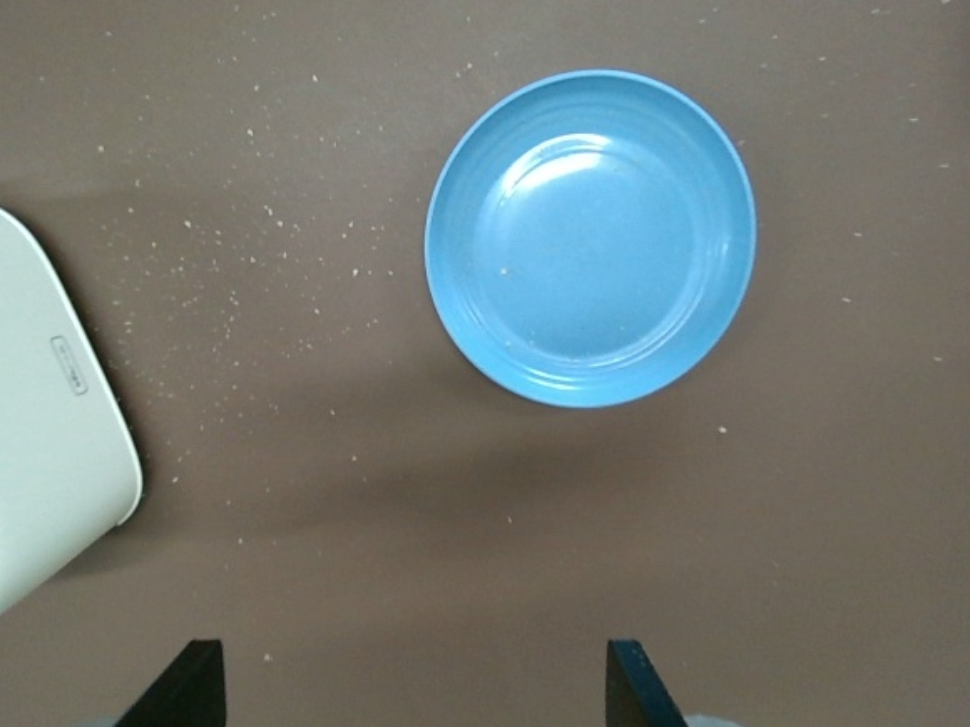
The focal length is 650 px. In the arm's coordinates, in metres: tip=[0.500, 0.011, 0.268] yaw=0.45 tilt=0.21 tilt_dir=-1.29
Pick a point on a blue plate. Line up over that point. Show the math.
Blue plate: at (589, 241)
Spot straight below the gripper: (458, 375)
Gap right in the picture ≈ 0.084 m
Gap up in the picture ≈ 0.087 m
Picture right, in the arm's axes = (cos(yaw), sin(yaw)) = (cos(0.45), sin(0.45)) = (0.900, 0.435)
Picture up, in the arm's axes = (-sin(yaw), cos(yaw)) = (-0.435, 0.900)
Move = gap right × picture right + gap up × picture up = 0.084 × (0.900, 0.435) + 0.087 × (-0.435, 0.900) = (0.038, 0.115) m
New position = tip + move = (0.500, 0.011) + (0.038, 0.115) = (0.538, 0.126) m
Length of the move = √(0.038² + 0.115²) = 0.121 m
Lined up already (within 0.02 m)? 0.121 ≥ 0.02, so no
